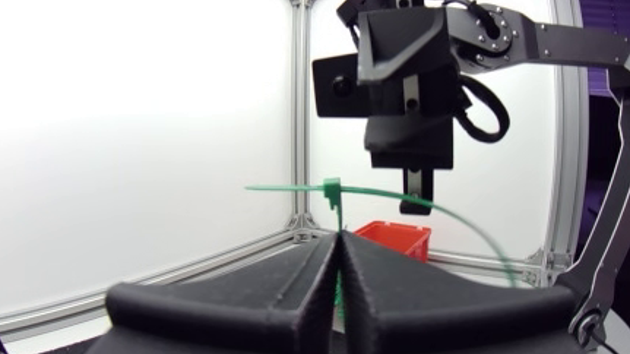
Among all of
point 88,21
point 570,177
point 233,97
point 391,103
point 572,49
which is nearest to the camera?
point 391,103

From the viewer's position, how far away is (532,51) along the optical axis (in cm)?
22.7

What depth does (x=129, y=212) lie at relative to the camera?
1.991 feet

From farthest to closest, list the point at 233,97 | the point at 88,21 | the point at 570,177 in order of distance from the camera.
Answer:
the point at 233,97 > the point at 570,177 > the point at 88,21

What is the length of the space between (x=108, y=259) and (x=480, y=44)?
27.85 inches

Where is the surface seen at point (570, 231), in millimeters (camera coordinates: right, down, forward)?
(547, 132, 554)

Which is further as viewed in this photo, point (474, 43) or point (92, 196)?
point (92, 196)

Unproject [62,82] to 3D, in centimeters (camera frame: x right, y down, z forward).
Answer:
(-46.5, -15.7, 45.6)

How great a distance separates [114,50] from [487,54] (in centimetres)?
63.3

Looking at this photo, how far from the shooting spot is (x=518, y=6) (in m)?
0.59

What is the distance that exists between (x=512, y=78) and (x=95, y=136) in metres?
0.89

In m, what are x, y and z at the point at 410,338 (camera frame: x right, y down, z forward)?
(0.012, 0.022, 0.039)

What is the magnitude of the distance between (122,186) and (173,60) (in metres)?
0.29

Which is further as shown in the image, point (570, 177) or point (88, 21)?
point (570, 177)

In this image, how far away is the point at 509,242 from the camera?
2.246 ft

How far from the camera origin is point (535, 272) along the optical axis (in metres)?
0.61

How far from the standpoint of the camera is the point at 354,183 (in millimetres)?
922

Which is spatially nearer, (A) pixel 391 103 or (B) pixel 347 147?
(A) pixel 391 103

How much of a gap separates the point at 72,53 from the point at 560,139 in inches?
38.56

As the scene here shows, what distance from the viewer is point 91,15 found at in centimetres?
47.2

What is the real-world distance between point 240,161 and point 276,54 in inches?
12.87

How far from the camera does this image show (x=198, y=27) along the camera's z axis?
26.88 inches

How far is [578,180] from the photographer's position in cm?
53.6
